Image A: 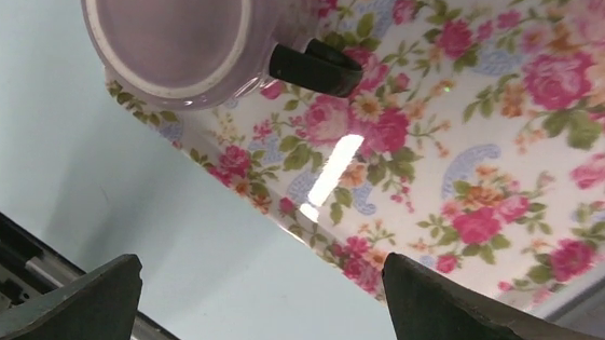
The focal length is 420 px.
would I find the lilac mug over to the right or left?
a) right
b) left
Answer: b) left
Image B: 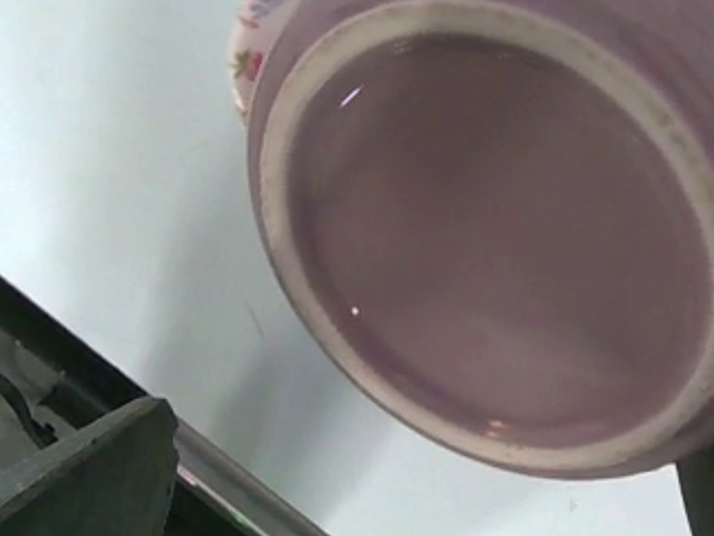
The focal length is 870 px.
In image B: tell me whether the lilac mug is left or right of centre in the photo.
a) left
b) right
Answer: b) right
